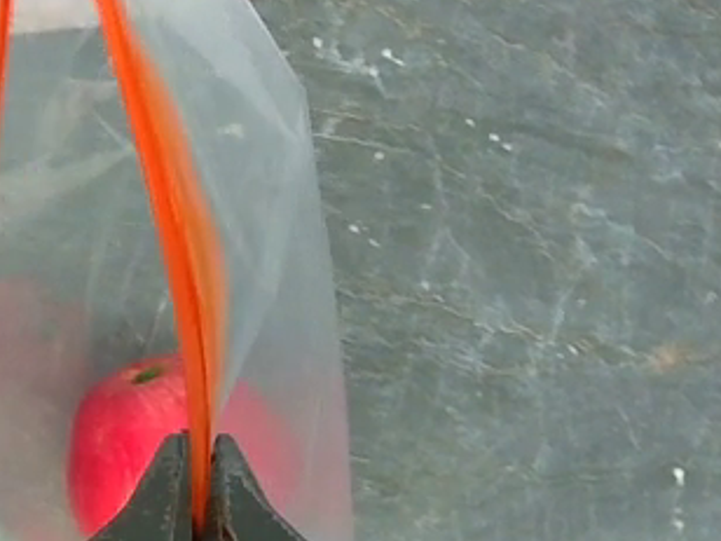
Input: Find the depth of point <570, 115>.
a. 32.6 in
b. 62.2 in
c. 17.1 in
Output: c
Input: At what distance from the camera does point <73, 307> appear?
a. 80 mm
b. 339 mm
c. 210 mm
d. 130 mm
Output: b
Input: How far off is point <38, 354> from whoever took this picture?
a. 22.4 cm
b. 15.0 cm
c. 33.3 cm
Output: c
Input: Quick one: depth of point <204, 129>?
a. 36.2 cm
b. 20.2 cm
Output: a
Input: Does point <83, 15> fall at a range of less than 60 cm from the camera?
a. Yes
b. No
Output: a
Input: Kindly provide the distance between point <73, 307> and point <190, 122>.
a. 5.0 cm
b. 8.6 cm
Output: b
